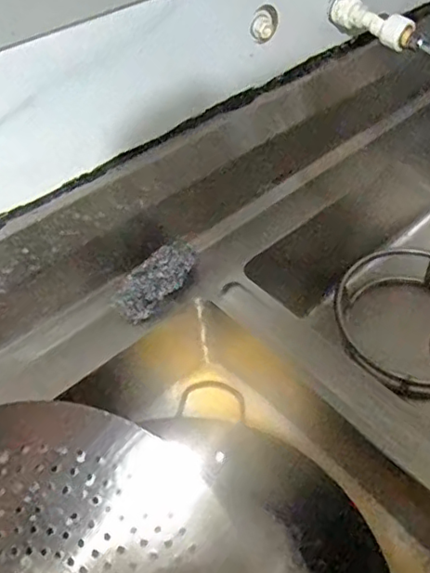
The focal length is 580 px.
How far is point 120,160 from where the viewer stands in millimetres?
645

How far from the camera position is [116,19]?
0.607 m

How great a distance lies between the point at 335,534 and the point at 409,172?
67.3 centimetres

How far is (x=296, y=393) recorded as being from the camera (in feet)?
2.175

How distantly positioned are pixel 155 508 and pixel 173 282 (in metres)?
0.226

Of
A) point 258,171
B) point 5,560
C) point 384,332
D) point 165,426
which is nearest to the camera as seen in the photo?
point 5,560

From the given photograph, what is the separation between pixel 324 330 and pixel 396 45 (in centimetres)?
39.8

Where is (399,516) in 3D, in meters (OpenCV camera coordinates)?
(0.188, 0.229, 0.609)

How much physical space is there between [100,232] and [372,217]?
0.568m

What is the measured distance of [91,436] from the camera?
0.529 meters

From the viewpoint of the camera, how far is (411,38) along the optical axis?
681mm

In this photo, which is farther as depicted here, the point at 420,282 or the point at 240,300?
the point at 420,282

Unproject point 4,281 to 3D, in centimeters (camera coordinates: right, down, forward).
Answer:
(-20.1, -0.8, 59.3)

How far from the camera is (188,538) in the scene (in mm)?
531

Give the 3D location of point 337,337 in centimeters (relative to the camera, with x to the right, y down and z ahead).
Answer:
(17.4, 6.9, 82.3)

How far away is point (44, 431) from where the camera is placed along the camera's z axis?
510 mm

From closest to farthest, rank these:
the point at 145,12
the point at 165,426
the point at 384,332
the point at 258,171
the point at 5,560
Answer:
1. the point at 5,560
2. the point at 145,12
3. the point at 165,426
4. the point at 258,171
5. the point at 384,332

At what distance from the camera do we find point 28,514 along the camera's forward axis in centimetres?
50.4

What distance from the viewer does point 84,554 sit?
51.7 centimetres

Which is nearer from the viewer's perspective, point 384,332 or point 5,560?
point 5,560

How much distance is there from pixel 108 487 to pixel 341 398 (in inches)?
8.71

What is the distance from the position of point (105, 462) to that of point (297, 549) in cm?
24.0

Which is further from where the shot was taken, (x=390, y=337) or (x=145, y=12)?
(x=390, y=337)
